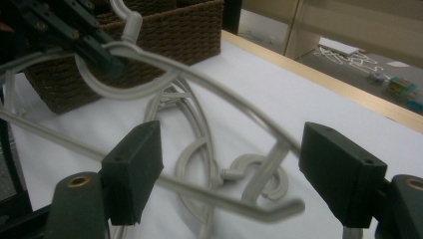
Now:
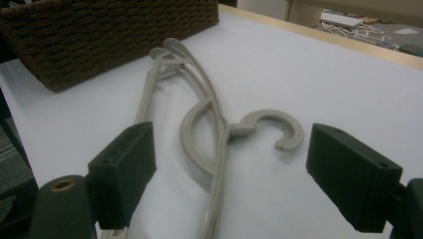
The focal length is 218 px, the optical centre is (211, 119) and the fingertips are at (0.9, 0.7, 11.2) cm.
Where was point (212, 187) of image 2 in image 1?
[200, 232]
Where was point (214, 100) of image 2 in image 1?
[209, 140]
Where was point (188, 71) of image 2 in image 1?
[187, 106]
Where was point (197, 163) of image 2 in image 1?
[188, 206]
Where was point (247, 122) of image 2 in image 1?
[237, 168]
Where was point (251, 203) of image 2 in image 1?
out of view
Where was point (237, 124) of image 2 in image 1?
[228, 170]
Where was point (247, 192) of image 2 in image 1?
out of view
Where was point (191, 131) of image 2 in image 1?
[186, 168]
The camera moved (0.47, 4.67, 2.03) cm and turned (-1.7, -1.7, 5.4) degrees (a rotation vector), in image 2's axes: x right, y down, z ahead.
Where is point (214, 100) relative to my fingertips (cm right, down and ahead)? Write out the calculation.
In image 1: (209, 140)
Lens distortion: small
Corrected for the turn = (209, 140) rotated by (1.7, 1.7, -5.4) degrees = (217, 133)
Disparity in y = 133 − 100 = 33 px
Pixels from centre = 133 − 119 = 14 px
Depth = (focal length × move down − pixels from centre × move ahead) ÷ disparity = (218 × 4.67 − 14 × 2.03) ÷ 33 = (1018.06 − 28.42) ÷ 33 = 989.64 ÷ 33 = 30.0 cm
Right of the camera = (x − centre x) × depth ÷ focal length = (214 − 211) × 30.0 ÷ 218 = 0.4 cm
Down from the camera = (y − centre y) × depth ÷ focal length = (100 − 119) × 30.0 ÷ 218 = -2.6 cm
Offset = (right, down, depth) − fingertips = (0.4, -2.6, 30.0) − (0.9, 0.7, 11.2) = (-0.5, -3.3, 18.8) cm
Between the fingers? no
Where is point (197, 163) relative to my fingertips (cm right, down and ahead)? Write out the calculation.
In image 1: (188, 206)
Lens distortion: small
Corrected for the turn = (188, 206) rotated by (1.7, 1.7, -5.4) degrees = (203, 200)
Disparity in y = 200 − 163 = 37 px
Pixels from centre = 200 − 119 = 81 px
Depth = (focal length × move down − pixels from centre × move ahead) ÷ disparity = (218 × 4.67 − 81 × 2.03) ÷ 37 = (1018.06 − 164.43) ÷ 37 = 853.63 ÷ 37 = 23.1 cm
Right of the camera = (x − centre x) × depth ÷ focal length = (197 − 211) × 23.1 ÷ 218 = -1.5 cm
Down from the camera = (y − centre y) × depth ÷ focal length = (163 − 119) × 23.1 ÷ 218 = 4.7 cm
Offset = (right, down, depth) − fingertips = (-1.5, 4.7, 23.1) − (0.9, 0.7, 11.2) = (-2.4, 4.0, 11.9) cm
Between the fingers? no
